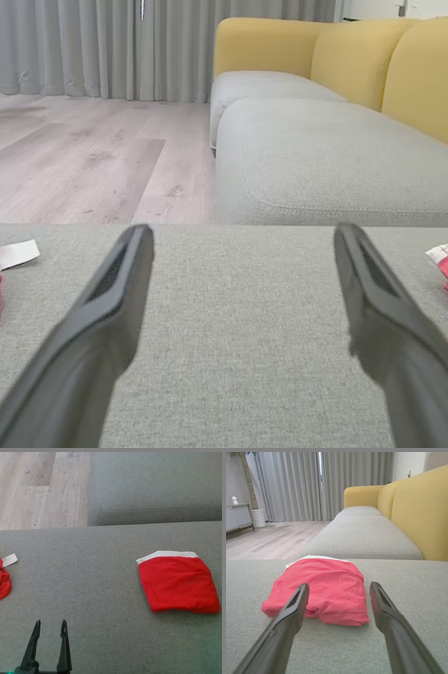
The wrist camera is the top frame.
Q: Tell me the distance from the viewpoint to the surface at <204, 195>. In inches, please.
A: 67.7 inches.
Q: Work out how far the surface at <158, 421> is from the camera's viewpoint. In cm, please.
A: 24.9 centimeters.
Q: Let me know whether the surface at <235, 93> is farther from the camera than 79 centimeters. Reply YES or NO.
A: YES.
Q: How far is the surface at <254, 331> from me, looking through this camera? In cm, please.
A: 31.7 centimeters.
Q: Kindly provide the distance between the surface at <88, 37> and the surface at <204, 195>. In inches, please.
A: 95.3 inches.
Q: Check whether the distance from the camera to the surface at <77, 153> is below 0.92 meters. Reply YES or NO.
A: NO.
